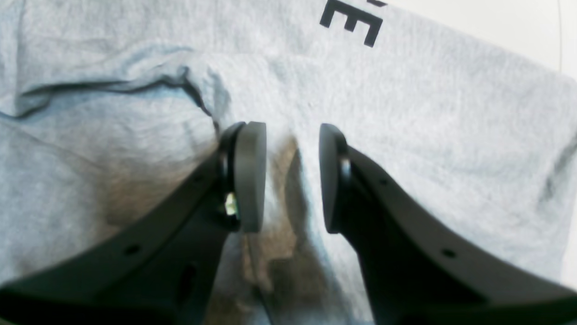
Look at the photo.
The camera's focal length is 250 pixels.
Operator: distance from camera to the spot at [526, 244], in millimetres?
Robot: approximately 154 mm
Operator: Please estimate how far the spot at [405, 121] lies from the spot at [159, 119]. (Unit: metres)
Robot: approximately 0.153 m
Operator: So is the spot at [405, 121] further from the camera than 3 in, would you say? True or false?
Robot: true
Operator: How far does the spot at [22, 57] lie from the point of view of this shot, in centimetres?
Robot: approximately 13.9 cm
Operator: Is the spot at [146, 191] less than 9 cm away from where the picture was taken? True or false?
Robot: false
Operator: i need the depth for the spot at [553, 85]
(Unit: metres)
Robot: approximately 0.160 m
